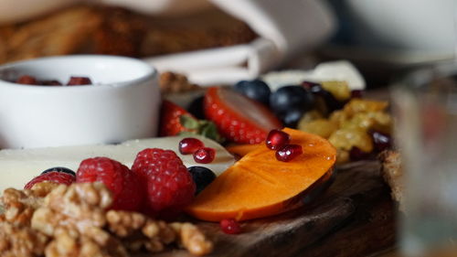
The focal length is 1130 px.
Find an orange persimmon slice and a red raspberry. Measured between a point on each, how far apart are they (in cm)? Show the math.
Orange persimmon slice: pixel (265, 181), depth: about 38.8 cm
Red raspberry: pixel (164, 181), depth: about 37.1 cm
Difference across the image: about 3.4 cm
Depth difference = 38.8 - 37.1 = 1.7 cm
Total distance = sqrt(difference across the image^2 + depth difference^2) = sqrt(3.4^2 + 1.7^2) = 3.8 cm
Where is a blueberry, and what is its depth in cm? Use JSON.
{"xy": [291, 100], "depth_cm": 47.1}
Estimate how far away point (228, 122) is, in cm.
45.6
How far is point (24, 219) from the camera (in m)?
0.360
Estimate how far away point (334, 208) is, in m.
0.396
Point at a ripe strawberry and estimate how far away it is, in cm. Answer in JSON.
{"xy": [239, 116], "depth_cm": 45.6}
